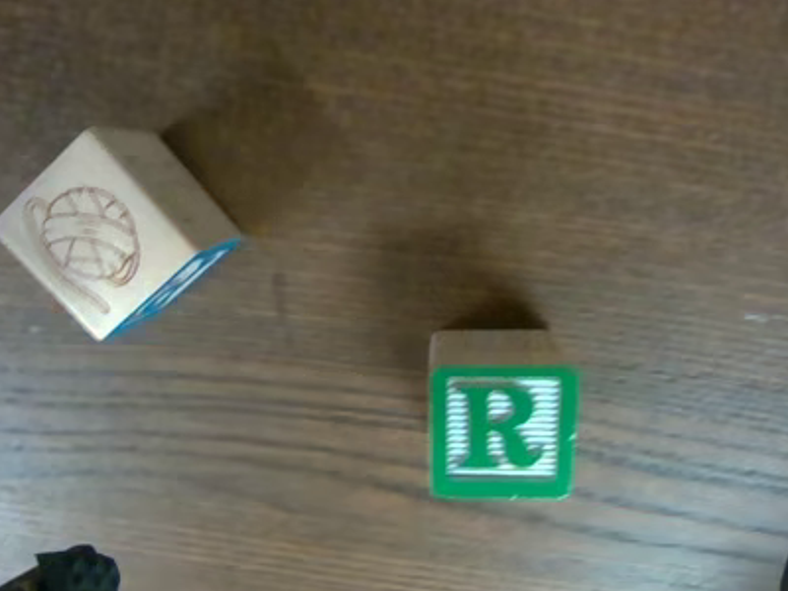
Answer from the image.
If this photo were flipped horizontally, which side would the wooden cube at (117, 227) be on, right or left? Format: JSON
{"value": "right"}
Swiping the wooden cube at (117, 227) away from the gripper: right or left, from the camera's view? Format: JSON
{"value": "left"}
